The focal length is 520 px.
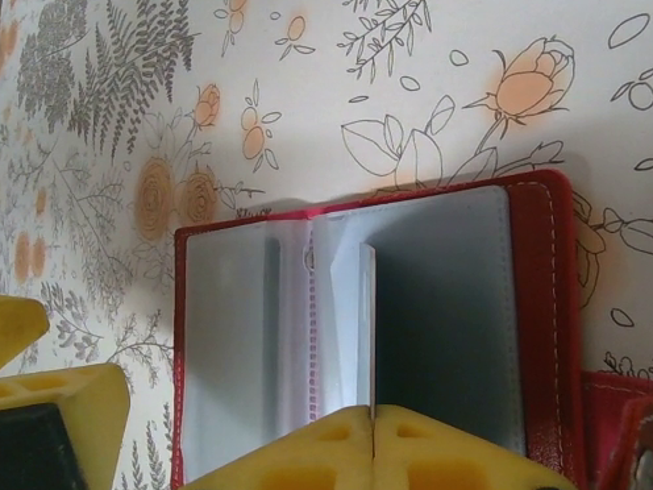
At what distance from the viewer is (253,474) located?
0.228 ft

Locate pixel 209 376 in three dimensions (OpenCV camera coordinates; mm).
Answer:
(-41, 46, 184)

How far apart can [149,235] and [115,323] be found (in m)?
0.057

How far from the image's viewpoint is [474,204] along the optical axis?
0.110 metres

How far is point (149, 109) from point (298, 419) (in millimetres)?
171

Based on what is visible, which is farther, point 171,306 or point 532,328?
point 171,306

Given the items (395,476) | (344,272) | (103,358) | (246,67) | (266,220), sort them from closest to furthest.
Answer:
(395,476), (344,272), (266,220), (246,67), (103,358)

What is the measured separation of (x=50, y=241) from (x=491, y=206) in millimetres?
330

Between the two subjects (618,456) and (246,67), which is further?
(246,67)

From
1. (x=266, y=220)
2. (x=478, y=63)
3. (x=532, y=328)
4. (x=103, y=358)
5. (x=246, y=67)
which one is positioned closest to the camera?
(x=532, y=328)

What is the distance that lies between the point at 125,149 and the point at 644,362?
253 millimetres

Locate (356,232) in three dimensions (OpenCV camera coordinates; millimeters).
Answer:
(8, -3, 137)

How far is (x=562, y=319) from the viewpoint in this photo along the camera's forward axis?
0.097 meters

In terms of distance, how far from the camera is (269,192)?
180mm

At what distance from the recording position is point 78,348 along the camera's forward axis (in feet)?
1.005

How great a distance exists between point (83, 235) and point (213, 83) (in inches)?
5.92

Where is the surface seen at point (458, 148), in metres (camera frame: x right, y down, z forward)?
(0.033, -0.024, 0.124)

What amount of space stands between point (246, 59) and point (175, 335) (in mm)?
109

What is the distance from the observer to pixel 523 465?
0.067 metres

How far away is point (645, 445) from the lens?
76mm

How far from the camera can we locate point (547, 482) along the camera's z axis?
6.3 centimetres

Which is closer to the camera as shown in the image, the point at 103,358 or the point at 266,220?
the point at 266,220

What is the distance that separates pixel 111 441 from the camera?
0.146 m
